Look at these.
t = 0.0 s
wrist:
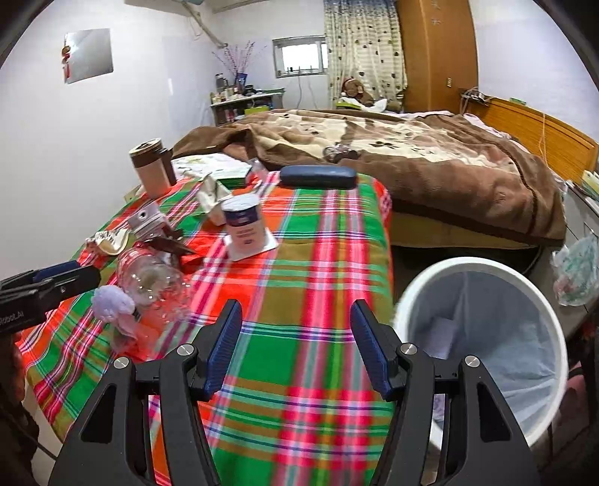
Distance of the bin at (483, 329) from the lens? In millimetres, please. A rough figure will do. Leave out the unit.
228
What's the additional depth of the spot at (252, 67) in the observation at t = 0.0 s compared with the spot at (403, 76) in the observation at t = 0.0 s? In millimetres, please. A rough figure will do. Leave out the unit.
285
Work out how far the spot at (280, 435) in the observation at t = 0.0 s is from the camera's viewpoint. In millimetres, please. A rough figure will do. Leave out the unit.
121
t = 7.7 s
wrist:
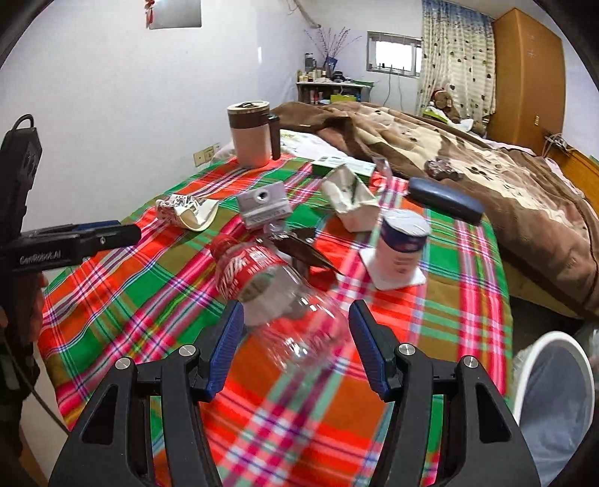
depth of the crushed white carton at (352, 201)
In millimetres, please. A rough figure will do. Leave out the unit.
268
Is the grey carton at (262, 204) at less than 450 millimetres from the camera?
Yes.
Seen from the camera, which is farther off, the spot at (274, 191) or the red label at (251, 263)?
spot at (274, 191)
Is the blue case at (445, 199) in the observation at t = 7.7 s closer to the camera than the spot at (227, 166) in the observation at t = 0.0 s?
Yes.
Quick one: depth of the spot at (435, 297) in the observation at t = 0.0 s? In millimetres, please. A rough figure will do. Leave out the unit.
239
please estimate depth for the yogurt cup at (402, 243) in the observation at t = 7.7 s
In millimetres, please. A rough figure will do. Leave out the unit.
185
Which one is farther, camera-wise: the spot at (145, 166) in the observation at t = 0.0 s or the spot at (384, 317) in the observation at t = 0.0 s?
spot at (145, 166) in the observation at t = 0.0 s
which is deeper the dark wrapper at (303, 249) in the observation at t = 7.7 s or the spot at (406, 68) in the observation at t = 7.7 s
spot at (406, 68) in the observation at t = 7.7 s
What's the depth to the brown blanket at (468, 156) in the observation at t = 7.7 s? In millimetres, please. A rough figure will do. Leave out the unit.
795
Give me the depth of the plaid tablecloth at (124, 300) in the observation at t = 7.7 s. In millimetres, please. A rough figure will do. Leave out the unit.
202
